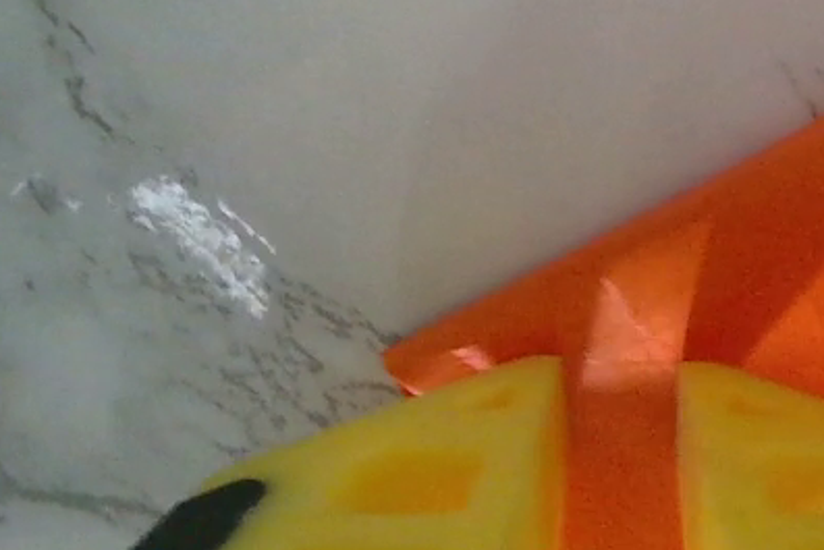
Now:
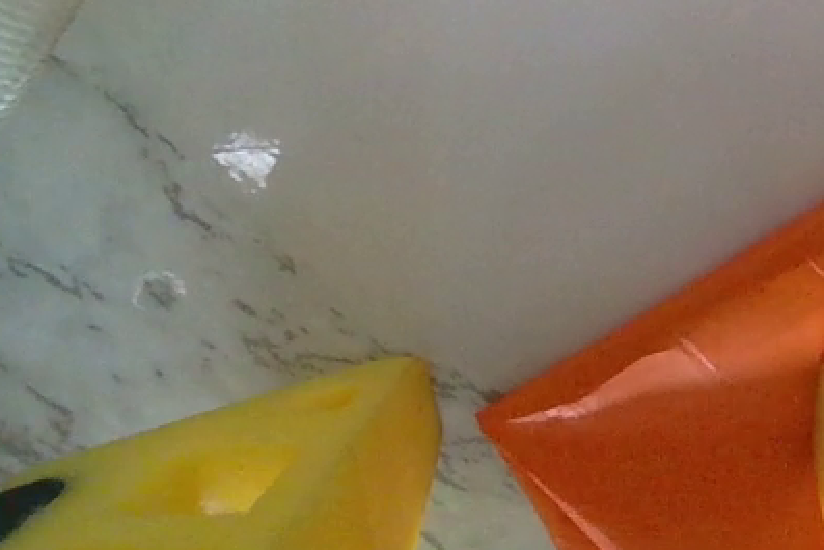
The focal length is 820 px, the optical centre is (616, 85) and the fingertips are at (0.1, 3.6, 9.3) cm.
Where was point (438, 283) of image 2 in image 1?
[348, 214]
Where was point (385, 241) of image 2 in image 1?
[297, 164]
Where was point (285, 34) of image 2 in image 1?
out of view
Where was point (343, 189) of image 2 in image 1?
[260, 106]
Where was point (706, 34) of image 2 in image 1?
out of view
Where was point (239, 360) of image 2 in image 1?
[122, 276]
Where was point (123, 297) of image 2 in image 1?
[1, 197]
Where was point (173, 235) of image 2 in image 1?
[68, 133]
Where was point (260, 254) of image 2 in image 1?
[161, 164]
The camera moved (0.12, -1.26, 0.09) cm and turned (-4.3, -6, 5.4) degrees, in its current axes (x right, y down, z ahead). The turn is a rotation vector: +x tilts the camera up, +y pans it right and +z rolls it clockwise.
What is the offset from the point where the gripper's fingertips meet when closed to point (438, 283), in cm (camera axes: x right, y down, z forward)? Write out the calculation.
Same point in image 1: (348, 214)
Lens distortion: small
Without the rotation = (348, 214) rotated by (4.3, 6, -5.4) degrees = (452, 169)
Disparity in y = 169 − 283 = -114 px
Pixels from centre = 169 − 85 = 84 px
Depth = (focal length × move down − pixels from centre × move ahead) ÷ disparity = (820 × (-1.26) − 84 × 0.09) ÷ (-114) = (-1033.2 − 7.56) ÷ (-114) = -1040.76 ÷ (-114) = 9.1 cm
Right of the camera = (x − centre x) × depth ÷ focal length = (438 − 616) × 9.1 ÷ 820 = -2.0 cm
Down from the camera = (y − centre y) × depth ÷ focal length = (283 − 85) × 9.1 ÷ 820 = 2.2 cm
Offset = (right, down, depth) − fingertips = (-2.0, 2.2, 9.1) − (0.1, 3.6, 9.3) = (-2.1, -1.4, -0.2) cm
Between the fingers? maybe
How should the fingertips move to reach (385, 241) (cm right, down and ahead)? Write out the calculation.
Same point in image 1: (297, 164)
Lens distortion: small
Without the rotation = (297, 164) rotated by (4.3, 6, -5.4) degrees = (399, 125)
Disparity in y = 125 − 241 = -116 px
Pixels from centre = 125 − 85 = 40 px
Depth = (focal length × move down − pixels from centre × move ahead) ÷ disparity = (820 × (-1.26) − 40 × 0.09) ÷ (-116) = (-1033.2 − 3.6) ÷ (-116) = -1036.8 ÷ (-116) = 8.9 cm
Right of the camera = (x − centre x) × depth ÷ focal length = (385 − 616) × 8.9 ÷ 820 = -2.5 cm
Down from the camera = (y − centre y) × depth ÷ focal length = (241 − 85) × 8.9 ÷ 820 = 1.7 cm
Offset = (right, down, depth) − fingertips = (-2.5, 1.7, 8.9) − (0.1, 3.6, 9.3) = (-2.6, -1.9, -0.4) cm
Between the fingers? no
